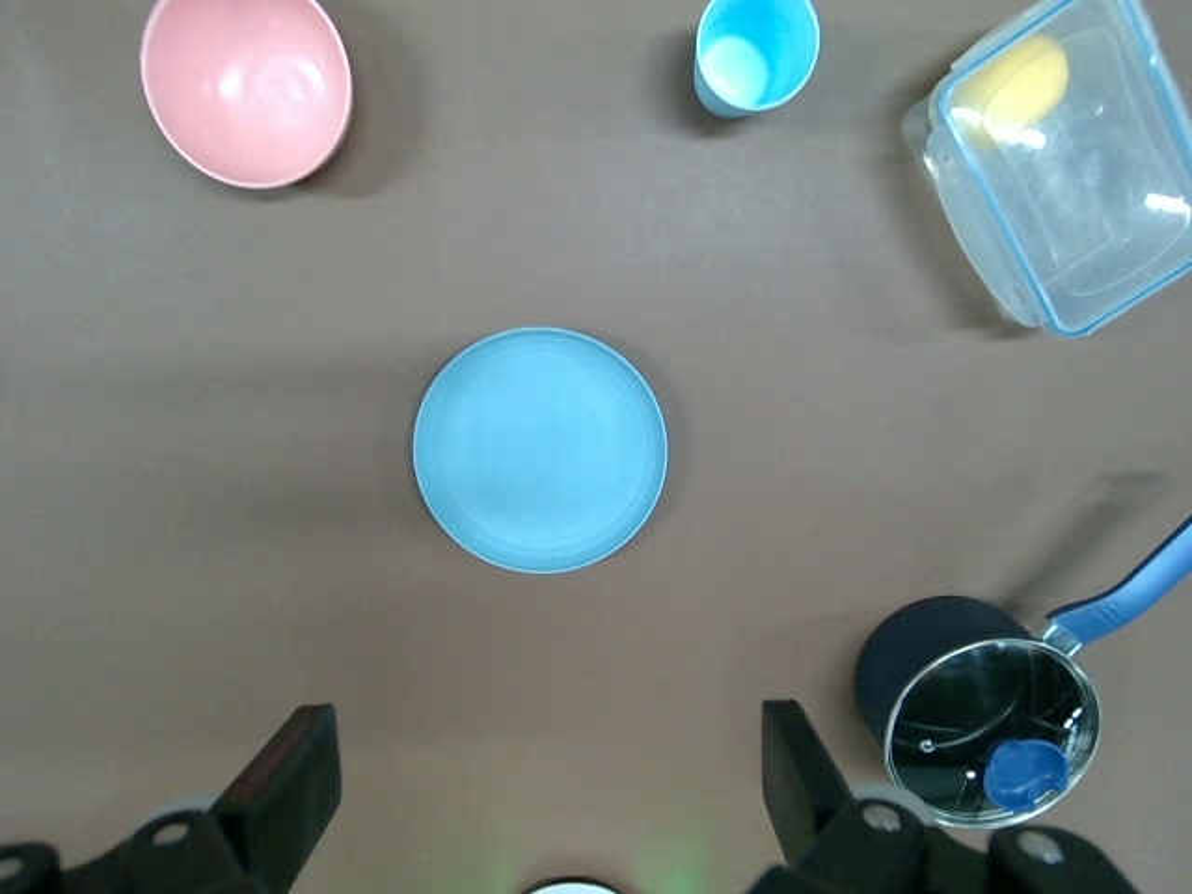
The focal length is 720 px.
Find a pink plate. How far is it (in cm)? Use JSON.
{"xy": [246, 79], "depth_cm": 50.4}
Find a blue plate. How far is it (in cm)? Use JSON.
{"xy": [541, 433], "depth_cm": 58.3}
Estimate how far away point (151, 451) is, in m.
0.582
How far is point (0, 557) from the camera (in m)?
0.601
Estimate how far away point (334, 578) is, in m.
0.610
